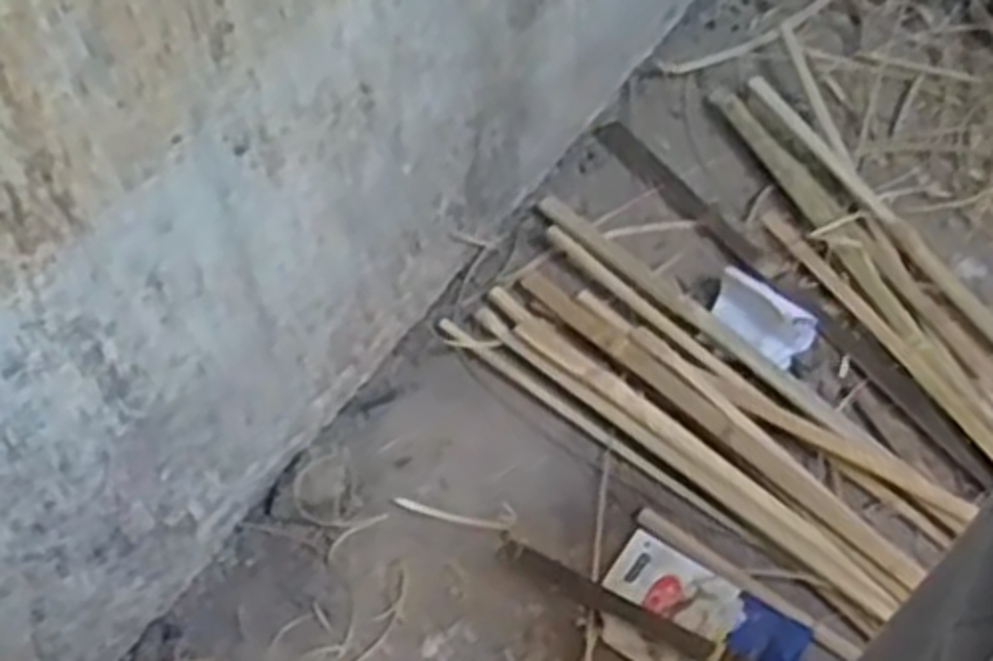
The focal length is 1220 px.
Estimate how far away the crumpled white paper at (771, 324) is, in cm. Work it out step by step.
Edges: (720, 276), (814, 343)
Real span ≈ 9.4 cm
Span in pixels = √((814 - 720)² + (343 - 276)²) = 115 px
Depth = focal length · real span / span in pixels = 1220 · 9.4 / 115 = 99.7 cm
